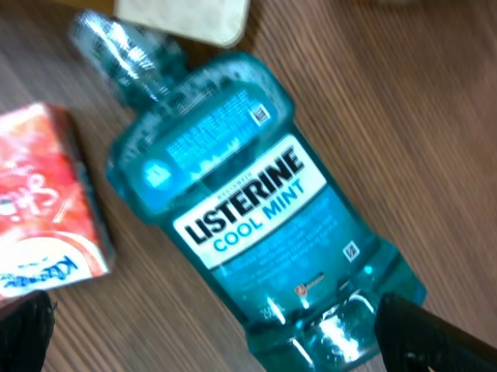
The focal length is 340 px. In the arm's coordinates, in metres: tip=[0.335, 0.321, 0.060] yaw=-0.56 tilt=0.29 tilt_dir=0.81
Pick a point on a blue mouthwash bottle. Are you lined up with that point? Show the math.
Blue mouthwash bottle: at (218, 175)
Spot straight below the gripper: (210, 273)
Error right in the picture ≈ 0.003 m
Error up in the picture ≈ 0.035 m
Picture right, in the arm's axes = (cos(yaw), sin(yaw)) = (cos(-0.56), sin(-0.56)) = (0.847, -0.531)
Picture up, in the arm's axes = (-sin(yaw), cos(yaw)) = (0.531, 0.847)
Move = error right * picture right + error up * picture up = 0.003 * (0.847, -0.531) + 0.035 * (0.531, 0.847) = (0.021, 0.028) m
New position = tip + move = (0.335, 0.321) + (0.021, 0.028) = (0.356, 0.349) m
Length of the move = sqrt(0.021^2 + 0.028^2) = 0.035 m
Lined up (within 0.02 m)? 0.035 >= 0.02, so no
